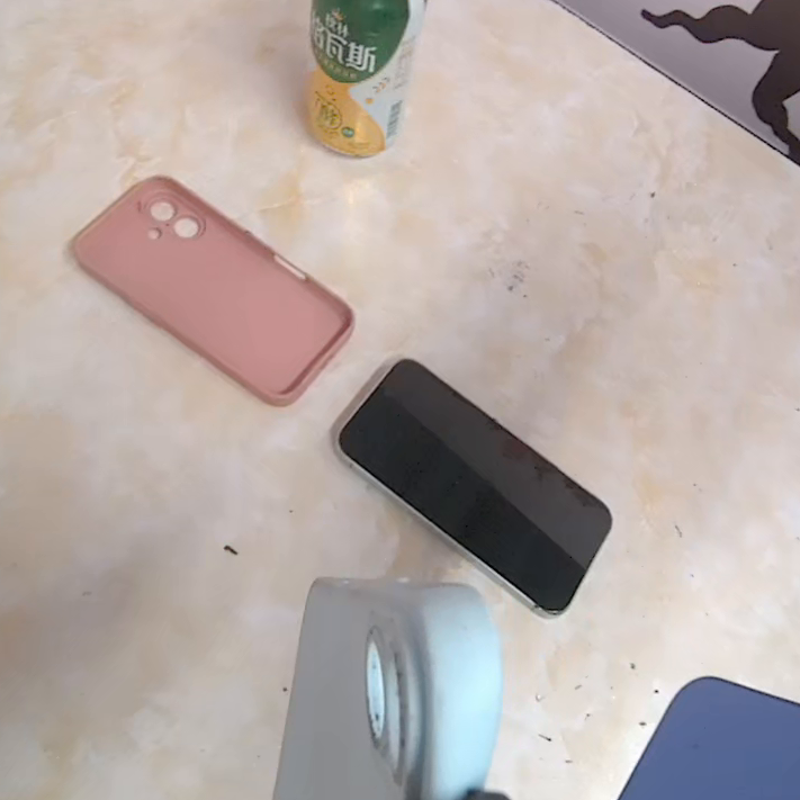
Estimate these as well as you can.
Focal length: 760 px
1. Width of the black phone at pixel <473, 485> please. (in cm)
about 6.8 centimetres
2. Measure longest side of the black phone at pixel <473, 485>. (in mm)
about 148 millimetres
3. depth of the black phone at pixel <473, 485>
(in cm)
about 40.7 centimetres
